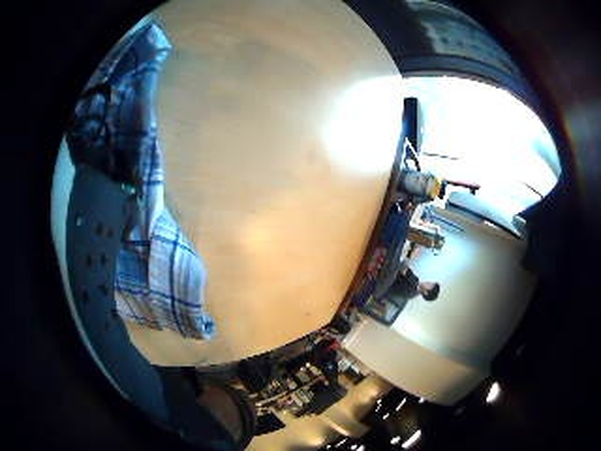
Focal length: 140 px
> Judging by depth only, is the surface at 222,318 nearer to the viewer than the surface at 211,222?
no
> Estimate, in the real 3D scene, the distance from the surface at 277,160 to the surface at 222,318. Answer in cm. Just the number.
27.1
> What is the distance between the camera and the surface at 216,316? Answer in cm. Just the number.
17.9
